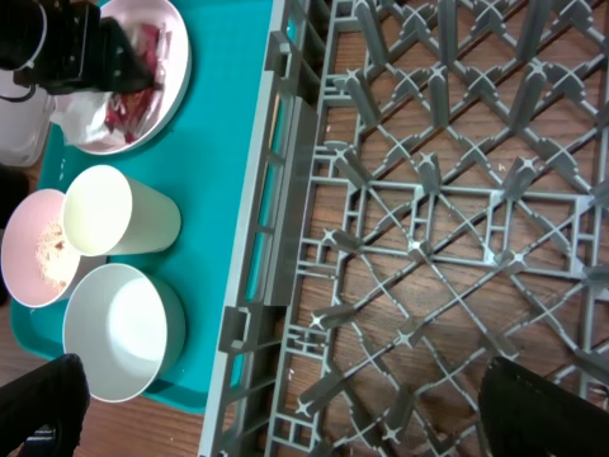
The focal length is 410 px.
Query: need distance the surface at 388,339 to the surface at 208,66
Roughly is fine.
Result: 32 centimeters.
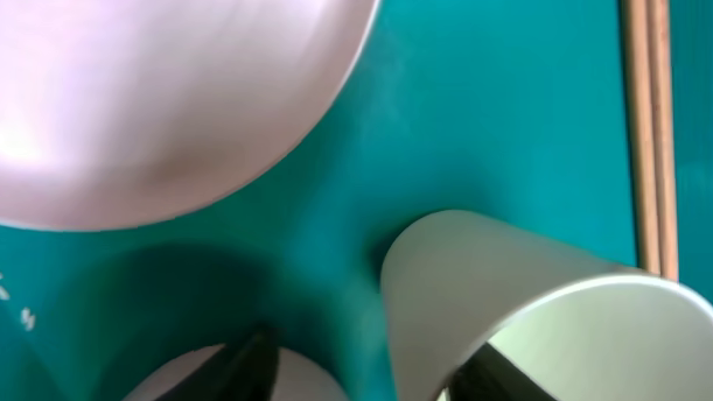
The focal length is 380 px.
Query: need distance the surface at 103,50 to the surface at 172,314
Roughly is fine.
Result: 10 centimeters.
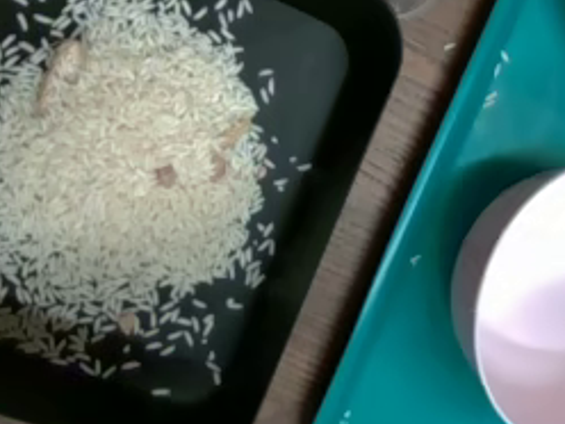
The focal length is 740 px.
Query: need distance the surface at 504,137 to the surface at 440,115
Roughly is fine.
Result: 3 centimeters.
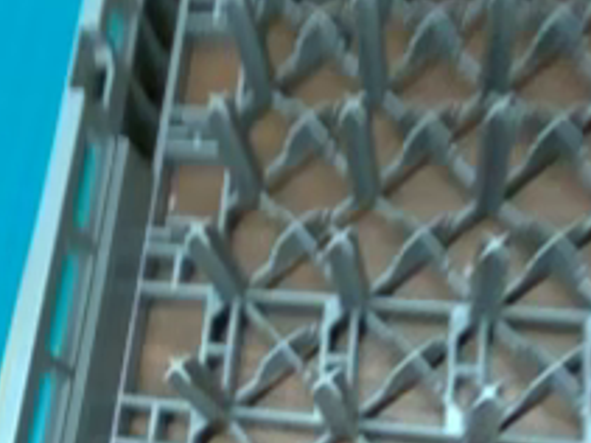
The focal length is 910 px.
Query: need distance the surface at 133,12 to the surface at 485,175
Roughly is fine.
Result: 17 centimeters.
